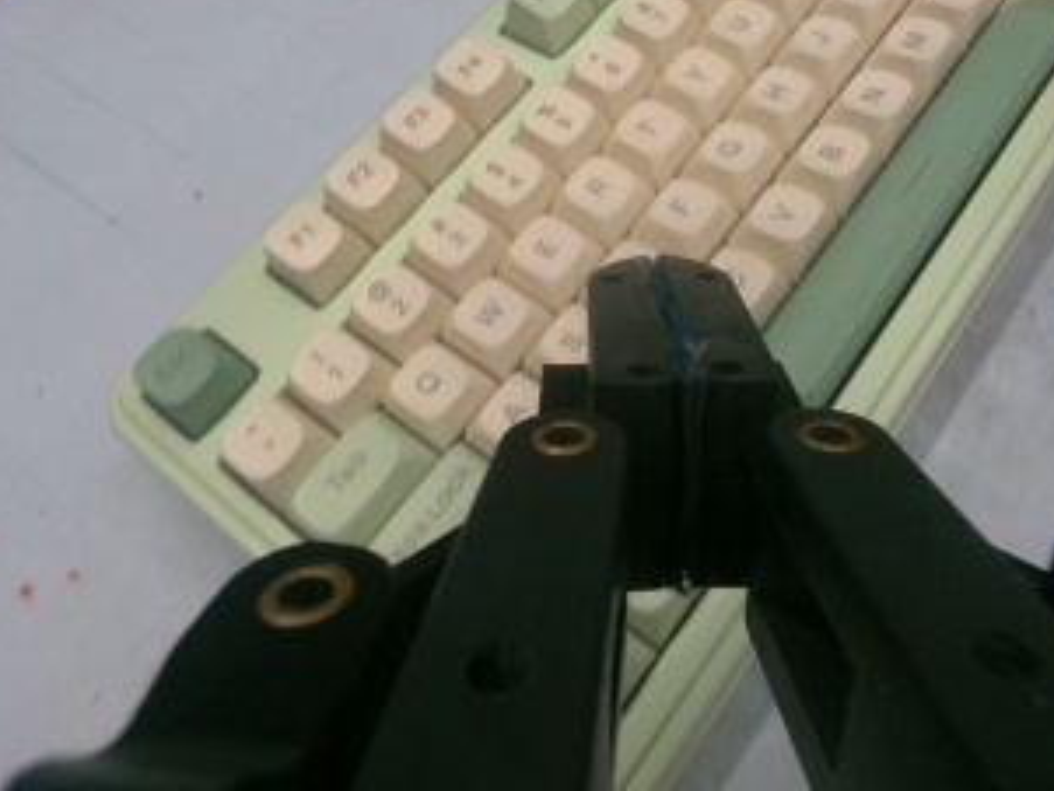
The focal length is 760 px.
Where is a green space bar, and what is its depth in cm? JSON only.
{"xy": [831, 316], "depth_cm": 14.8}
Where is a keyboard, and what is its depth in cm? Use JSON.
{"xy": [796, 117], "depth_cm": 17.0}
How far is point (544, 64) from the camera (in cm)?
19.0
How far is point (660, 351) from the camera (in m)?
0.092
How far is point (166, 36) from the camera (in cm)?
27.1
